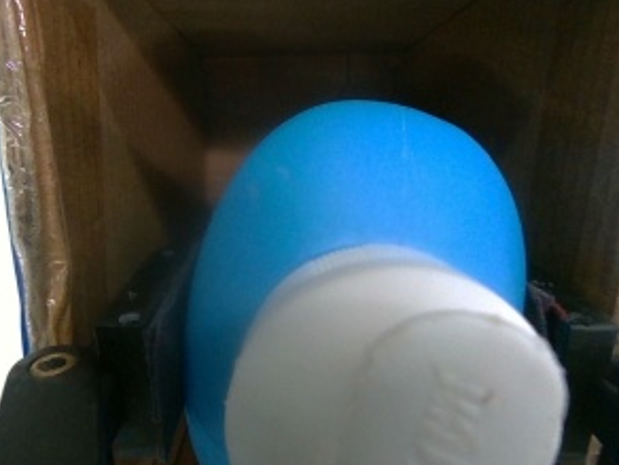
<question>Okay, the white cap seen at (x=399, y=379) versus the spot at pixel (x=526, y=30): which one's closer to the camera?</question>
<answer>Looks like the white cap seen at (x=399, y=379).</answer>
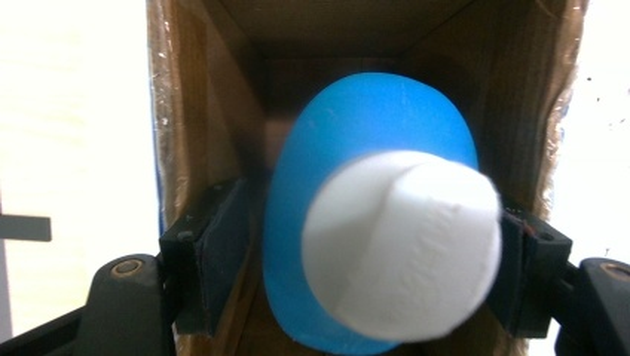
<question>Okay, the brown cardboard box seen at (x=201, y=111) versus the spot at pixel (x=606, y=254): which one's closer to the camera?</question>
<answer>Looks like the brown cardboard box seen at (x=201, y=111).</answer>
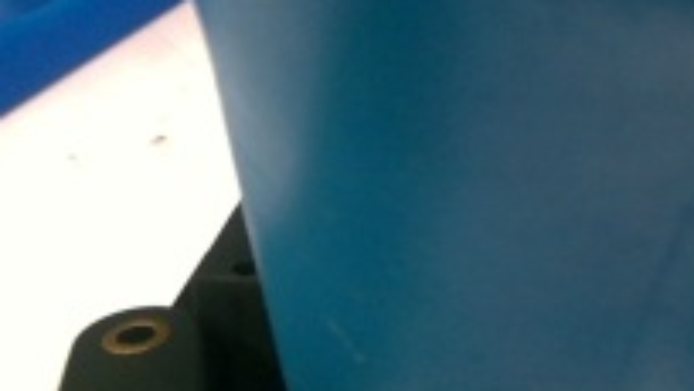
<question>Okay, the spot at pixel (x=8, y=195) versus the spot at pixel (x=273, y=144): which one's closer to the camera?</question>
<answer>Looks like the spot at pixel (x=273, y=144).</answer>
